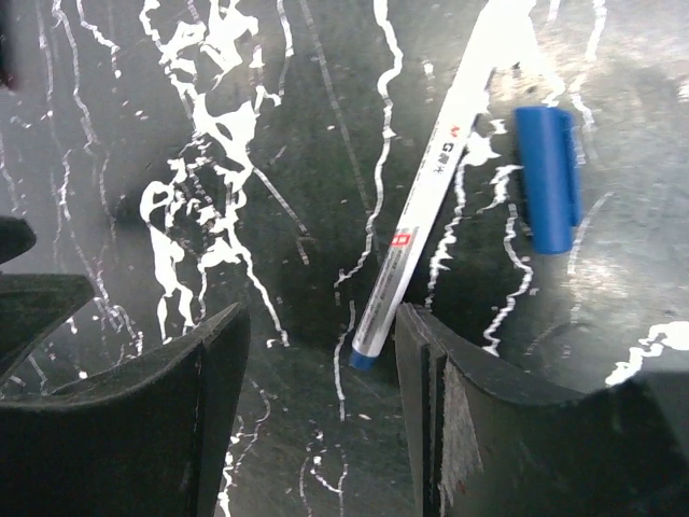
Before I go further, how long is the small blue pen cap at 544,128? 40mm
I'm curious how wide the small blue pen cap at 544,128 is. 15mm
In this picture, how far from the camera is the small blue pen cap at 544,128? 111mm
